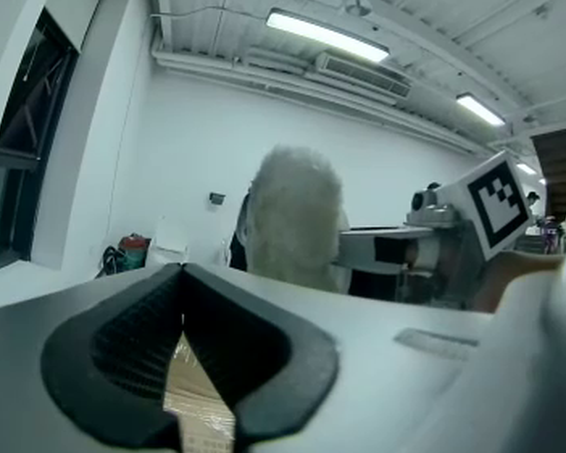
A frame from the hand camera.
> Let me know the depth of the surface at (210, 76). Measure in metres. A rough figure will do.
2.5
> Figure out whether the surface at (54, 136) or the surface at (239, 113) is nearer the camera.
surface at (54, 136)
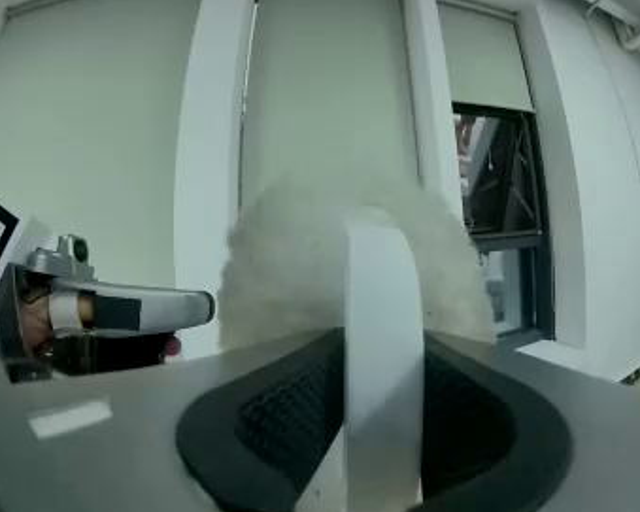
> Let me know the depth of the surface at (161, 55). Measure in metres. A rough figure will do.
1.1
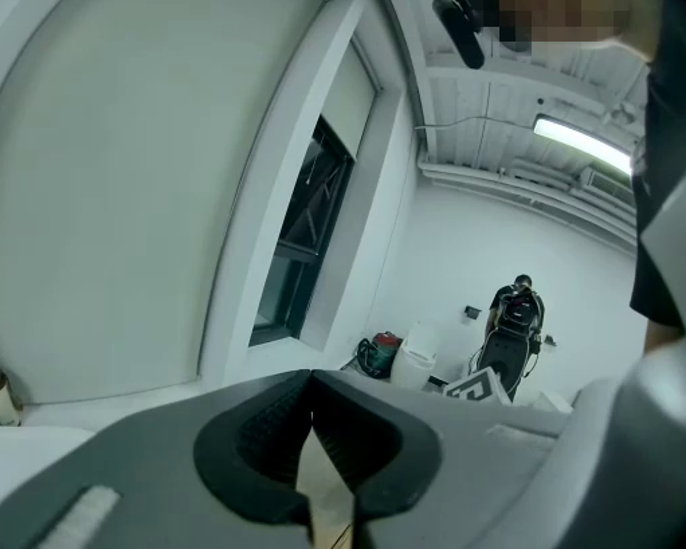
> Let me know the depth of the surface at (310, 270). Measure in metres. A rough figure will do.
1.5
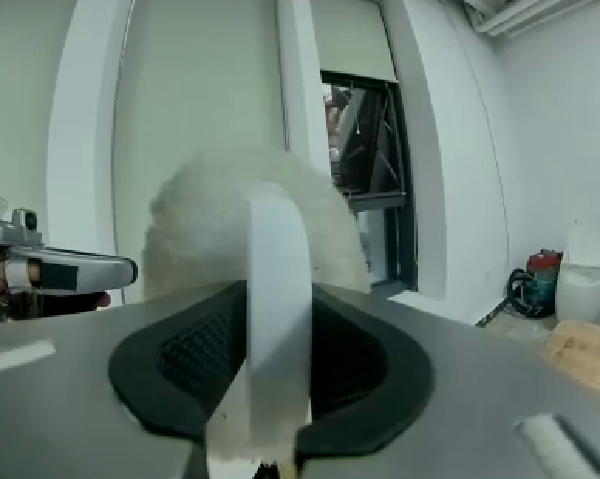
> Let me know the depth of the surface at (467, 189). Measure in metres. A rough figure will do.
1.3
